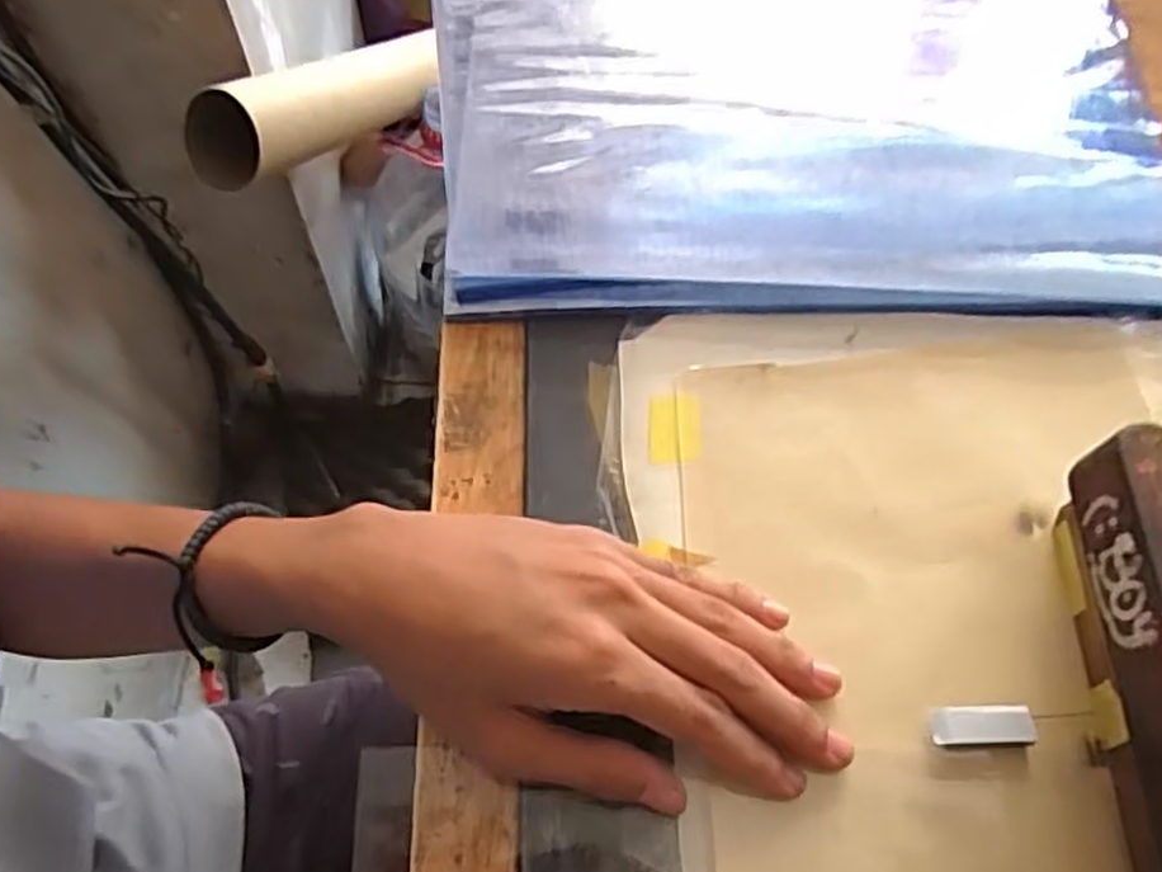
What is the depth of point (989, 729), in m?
0.291
